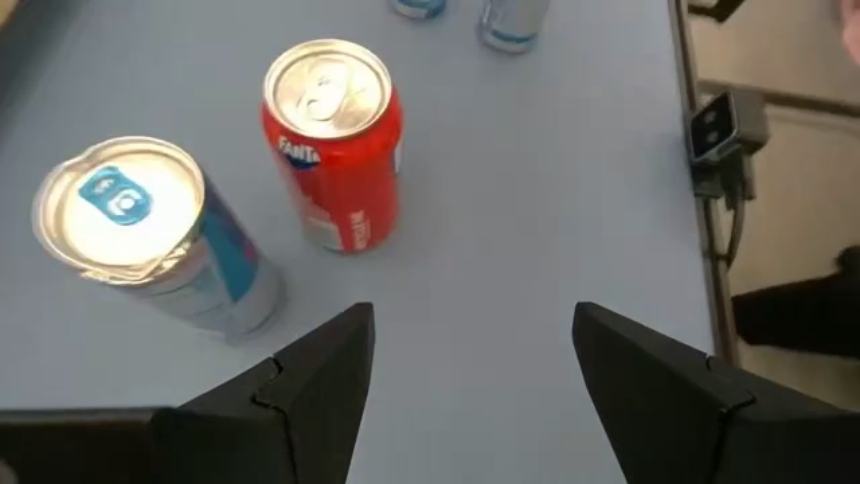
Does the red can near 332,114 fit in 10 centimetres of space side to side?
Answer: Yes.
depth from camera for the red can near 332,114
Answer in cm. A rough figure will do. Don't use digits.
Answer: Seventeen centimetres.
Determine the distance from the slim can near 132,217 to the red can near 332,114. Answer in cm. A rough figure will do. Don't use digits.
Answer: Eight centimetres.
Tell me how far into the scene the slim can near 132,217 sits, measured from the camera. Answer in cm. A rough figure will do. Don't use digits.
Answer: Fourteen centimetres.
